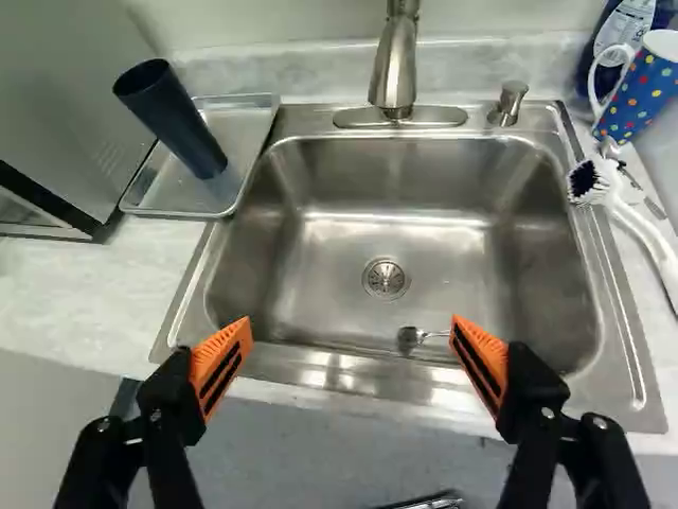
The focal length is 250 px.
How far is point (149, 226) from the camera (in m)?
0.45
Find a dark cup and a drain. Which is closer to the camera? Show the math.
Dark cup: at (149, 89), depth ≈ 33.3 cm
Drain: at (385, 280), depth ≈ 59.4 cm
Comparison: 33.3 < 59.4
Closer: dark cup
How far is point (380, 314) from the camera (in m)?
0.56
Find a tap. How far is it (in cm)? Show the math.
Pixel: (392, 92)
Edge pixels: (375, 58), (414, 60)
Span in pixels = √((414 - 375)² + (60 - 58)²) = 39 px
Physical span ≈ 4.0 cm
Depth = focal length × physical span / span in pixels = 250 × 4.0 / 39 = 25.6 cm
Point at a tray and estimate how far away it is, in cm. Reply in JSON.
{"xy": [165, 190], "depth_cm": 48.6}
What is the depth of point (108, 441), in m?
0.10
